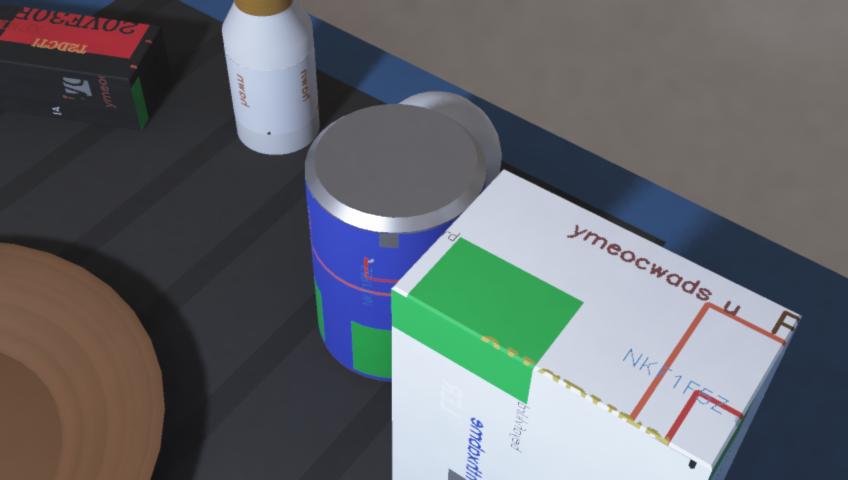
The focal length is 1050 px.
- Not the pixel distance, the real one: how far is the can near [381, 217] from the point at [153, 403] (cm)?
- around 13.3 centimetres
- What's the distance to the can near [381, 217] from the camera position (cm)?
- around 40.0 centimetres
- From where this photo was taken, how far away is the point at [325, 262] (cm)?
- around 43.5 centimetres
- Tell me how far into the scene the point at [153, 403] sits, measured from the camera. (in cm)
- around 44.4 centimetres
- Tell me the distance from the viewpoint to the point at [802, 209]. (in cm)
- around 175.7 centimetres
